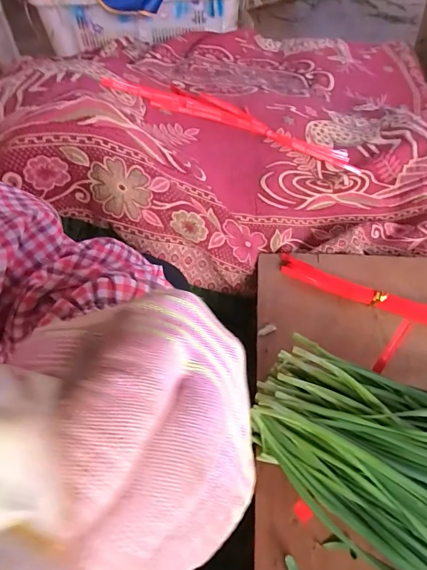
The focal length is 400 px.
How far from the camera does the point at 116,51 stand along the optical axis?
1.255m

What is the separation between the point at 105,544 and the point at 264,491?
1.360 feet

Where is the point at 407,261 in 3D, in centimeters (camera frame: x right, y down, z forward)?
(32.0, -3.8, 64.0)

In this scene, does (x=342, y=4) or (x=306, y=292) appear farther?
(x=342, y=4)

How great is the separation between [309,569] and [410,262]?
0.457 meters

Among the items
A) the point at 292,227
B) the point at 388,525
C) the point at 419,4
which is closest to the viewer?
the point at 388,525

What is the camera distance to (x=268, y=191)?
68.8 centimetres

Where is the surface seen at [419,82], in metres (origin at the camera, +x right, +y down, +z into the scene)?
(0.600, -0.588, 1.114)

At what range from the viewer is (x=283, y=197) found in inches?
27.35

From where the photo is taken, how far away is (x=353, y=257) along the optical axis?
650mm

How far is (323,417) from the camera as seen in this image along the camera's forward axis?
40.7cm

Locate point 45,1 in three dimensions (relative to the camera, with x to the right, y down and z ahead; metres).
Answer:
(-0.476, -0.808, 1.142)

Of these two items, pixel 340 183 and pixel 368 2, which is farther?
pixel 368 2

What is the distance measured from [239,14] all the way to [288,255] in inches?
39.09

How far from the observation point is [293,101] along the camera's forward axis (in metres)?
0.815

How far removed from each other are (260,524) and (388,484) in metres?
0.146

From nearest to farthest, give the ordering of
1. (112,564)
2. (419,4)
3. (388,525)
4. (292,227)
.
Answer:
(112,564)
(388,525)
(292,227)
(419,4)

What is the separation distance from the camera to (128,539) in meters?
0.088

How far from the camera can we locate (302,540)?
42.5cm

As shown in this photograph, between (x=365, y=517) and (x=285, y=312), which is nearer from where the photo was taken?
(x=365, y=517)

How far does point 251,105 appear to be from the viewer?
0.786 metres

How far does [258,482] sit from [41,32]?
1393mm

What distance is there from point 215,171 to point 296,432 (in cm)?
46.5
